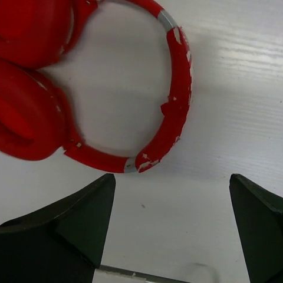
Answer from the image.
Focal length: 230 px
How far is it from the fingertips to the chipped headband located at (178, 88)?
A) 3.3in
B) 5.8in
A
